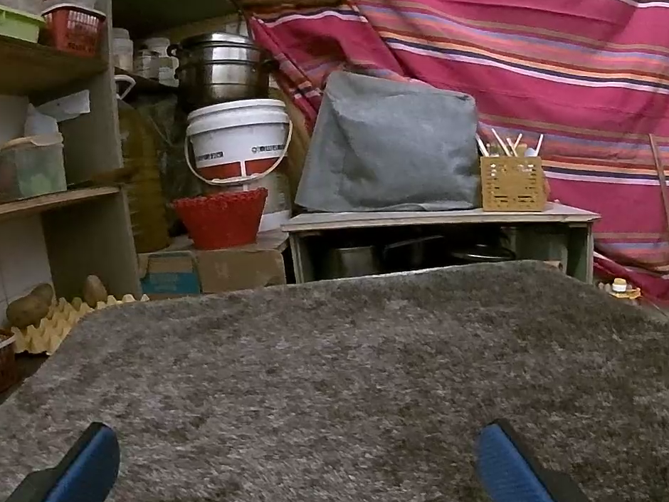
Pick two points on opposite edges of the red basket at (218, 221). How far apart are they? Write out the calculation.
True size ≈ 18.3 cm
Opposite edges: (185, 226), (261, 215)
Size in the image = √((261 − 185)² + (226 − 215)²) = 77 px
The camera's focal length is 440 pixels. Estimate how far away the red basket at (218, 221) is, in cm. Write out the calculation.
Depth = focal length × true size / size in the image = 440 × 18.3 / 77 = 104.6 cm
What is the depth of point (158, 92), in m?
1.214
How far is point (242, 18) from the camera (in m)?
1.255
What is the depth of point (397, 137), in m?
0.997
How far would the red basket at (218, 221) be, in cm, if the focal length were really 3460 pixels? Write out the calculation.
Depth = focal length × true size / size in the image = 3460 × 18.3 / 77 = 822.3 cm
